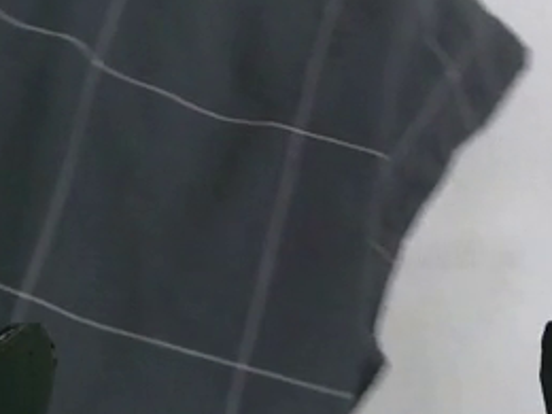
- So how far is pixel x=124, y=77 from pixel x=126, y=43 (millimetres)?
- 15 millimeters
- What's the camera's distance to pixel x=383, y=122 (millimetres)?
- 371 millimeters
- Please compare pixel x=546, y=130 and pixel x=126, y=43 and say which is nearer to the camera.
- Pixel x=126, y=43
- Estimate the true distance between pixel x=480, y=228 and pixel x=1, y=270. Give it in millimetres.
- 301 millimeters
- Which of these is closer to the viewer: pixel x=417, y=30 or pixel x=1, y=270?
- Pixel x=1, y=270
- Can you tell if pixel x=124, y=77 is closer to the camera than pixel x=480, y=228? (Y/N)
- Y
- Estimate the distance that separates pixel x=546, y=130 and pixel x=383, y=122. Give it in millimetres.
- 216 millimeters
